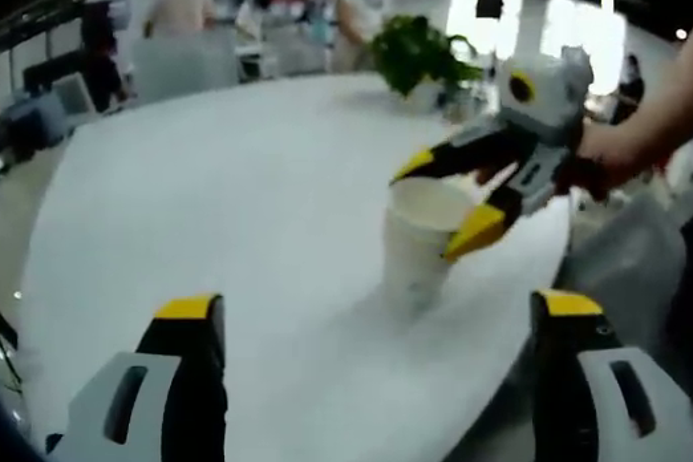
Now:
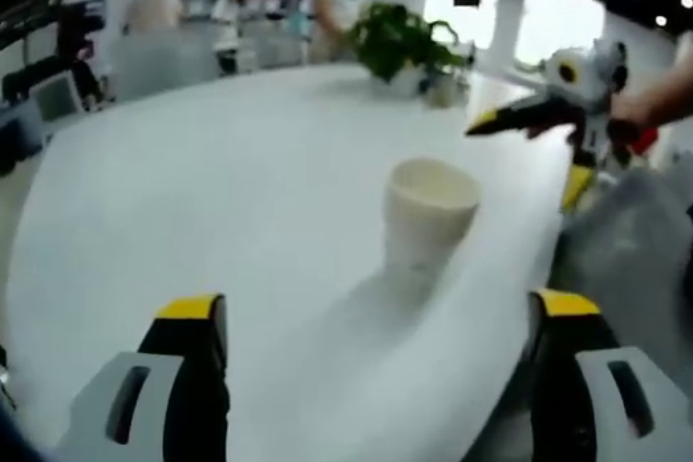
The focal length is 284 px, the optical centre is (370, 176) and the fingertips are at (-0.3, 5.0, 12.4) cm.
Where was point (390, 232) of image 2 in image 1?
[387, 249]
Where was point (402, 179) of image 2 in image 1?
[398, 200]
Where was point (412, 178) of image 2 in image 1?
[410, 200]
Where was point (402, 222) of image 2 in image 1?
[397, 241]
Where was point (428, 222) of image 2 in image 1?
[419, 242]
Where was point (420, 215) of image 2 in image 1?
[412, 236]
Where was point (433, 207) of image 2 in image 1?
[426, 228]
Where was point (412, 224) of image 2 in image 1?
[405, 244]
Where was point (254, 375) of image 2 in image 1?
[255, 376]
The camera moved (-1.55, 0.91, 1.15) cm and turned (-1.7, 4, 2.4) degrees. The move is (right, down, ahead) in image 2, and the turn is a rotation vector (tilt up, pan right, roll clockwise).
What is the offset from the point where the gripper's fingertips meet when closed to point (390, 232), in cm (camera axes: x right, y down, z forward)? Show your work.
Match in image 1: (387, 249)
Lens distortion: small
Without the rotation = (387, 249) rotated by (1.7, -4, -2.4) degrees = (370, 240)
Shift in x = 370 - 390 = -20 px
Pixels from centre = 370 - 370 = 0 px
Depth = (focal length · move right - pixels from centre · move ahead) / shift = (284 · (-1.55) - 0 · 1.15) / (-20) = (-440.2 - 0) / (-20) = -440.2 / (-20) = 22.0 cm
Right of the camera = (x - centre x) · depth / focal length = (390 - 370) · 22.0 / 284 = 1.5 cm
Down from the camera = (y - centre y) · depth / focal length = (232 - 176) · 22.0 / 284 = 4.3 cm
From the fingertips = (right, down, depth) - fingertips = (1.5, 4.3, 22.0) - (-0.3, 5.0, 12.4) = (1.8, -0.7, 9.6) cm
Between the fingers? no
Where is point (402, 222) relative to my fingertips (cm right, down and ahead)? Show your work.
Match in image 1: (397, 241)
Lens distortion: small
Without the rotation = (397, 241) rotated by (1.7, -4, -2.4) degrees = (379, 231)
Shift in x = 379 - 402 = -23 px
Pixels from centre = 379 - 370 = 9 px
Depth = (focal length · move right - pixels from centre · move ahead) / shift = (284 · (-1.55) - 9 · 1.15) / (-23) = (-440.2 - 10.35) / (-23) = -450.55 / (-23) = 19.6 cm
Right of the camera = (x - centre x) · depth / focal length = (402 - 370) · 19.6 / 284 = 2.2 cm
Down from the camera = (y - centre y) · depth / focal length = (222 - 176) · 19.6 / 284 = 3.2 cm
From the fingertips = (right, down, depth) - fingertips = (2.2, 3.2, 19.6) - (-0.3, 5.0, 12.4) = (2.5, -1.8, 7.2) cm
Between the fingers? no
